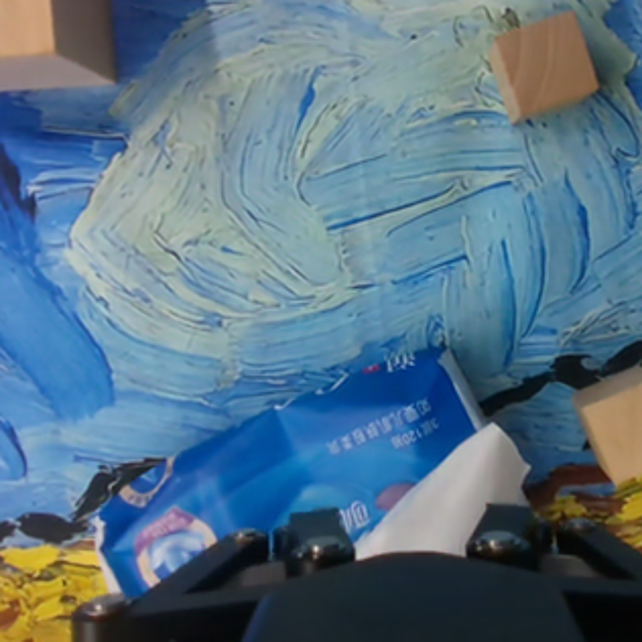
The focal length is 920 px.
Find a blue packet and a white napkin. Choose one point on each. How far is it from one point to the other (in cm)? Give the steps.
Blue packet: at (336, 450), depth ≈ 31.5 cm
White napkin: at (431, 521), depth ≈ 28.3 cm
Difference in the image plane ≈ 3.6 cm
Depth difference = 31.5 − 28.3 = 3.2 cm
Total distance = √(difference in the image plane² + depth difference²) = √(3.6² + 3.2²) = 4.8 cm
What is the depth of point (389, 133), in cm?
35.0
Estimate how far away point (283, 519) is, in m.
0.314
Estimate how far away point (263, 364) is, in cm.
35.3
